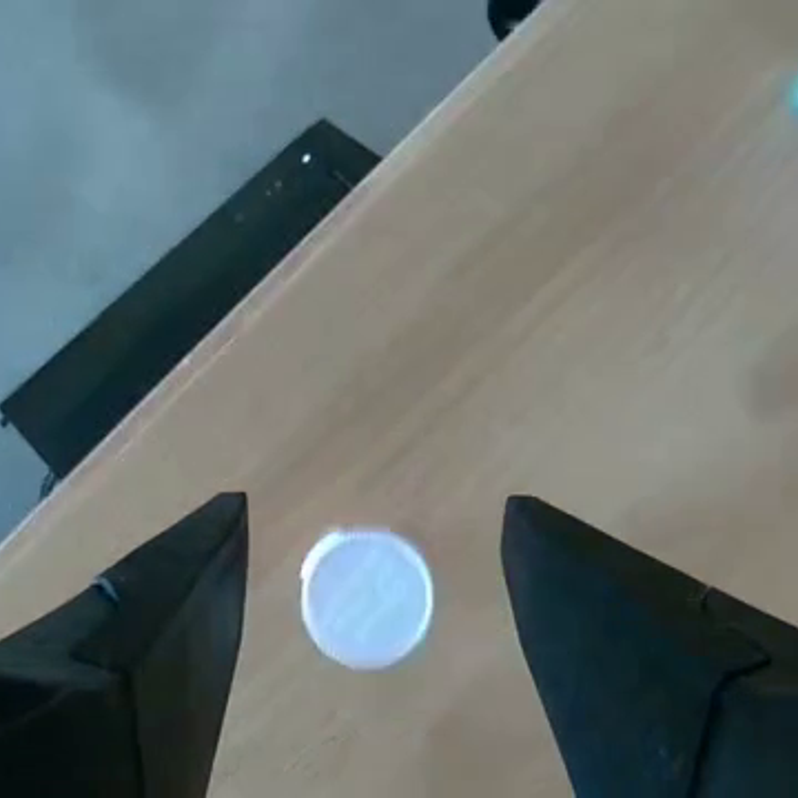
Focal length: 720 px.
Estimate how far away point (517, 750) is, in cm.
19.6
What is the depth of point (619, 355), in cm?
21.0
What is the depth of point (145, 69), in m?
1.275
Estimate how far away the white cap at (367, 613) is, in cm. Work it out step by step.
Physical size ≈ 2.7 cm
Edges: (367, 528), (367, 668)
Apparent size = 668 − 528 = 140 px
Distance from the camera = focal length × physical size ÷ apparent size = 720 × 2.7 ÷ 140 = 13.9 cm
